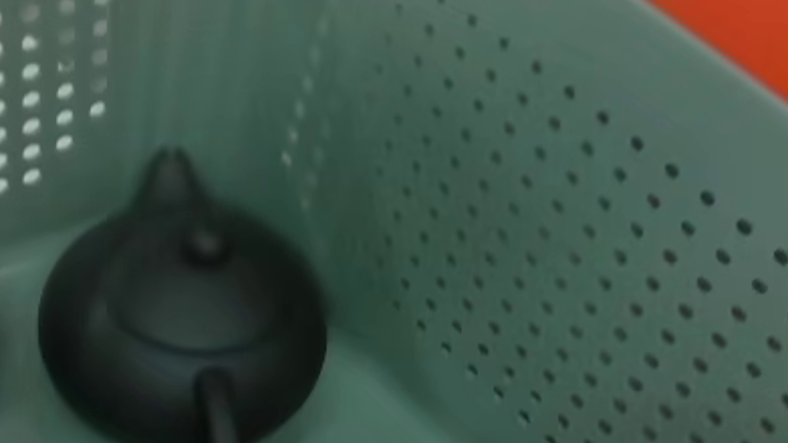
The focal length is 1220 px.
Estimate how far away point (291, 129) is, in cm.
37.2
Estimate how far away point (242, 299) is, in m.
0.343
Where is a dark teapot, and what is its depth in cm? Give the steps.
Location: (184, 339)
Edges: (84, 236), (280, 424)
Size in the image = √((280 - 84)² + (424 - 236)²) = 272 px
Actual size ≈ 8.1 cm
Distance from the camera = focal length · actual size / size in the image = 1220 · 8.1 / 272 = 36.3 cm
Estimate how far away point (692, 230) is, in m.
0.284
